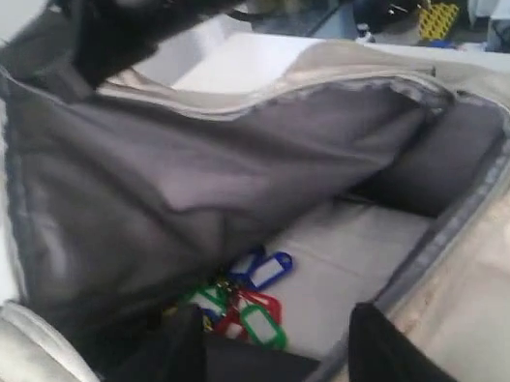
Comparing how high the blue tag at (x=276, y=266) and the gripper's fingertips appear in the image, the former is higher.
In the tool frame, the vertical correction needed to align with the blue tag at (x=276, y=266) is 11 cm down.
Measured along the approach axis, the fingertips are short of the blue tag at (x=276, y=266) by 25 cm.
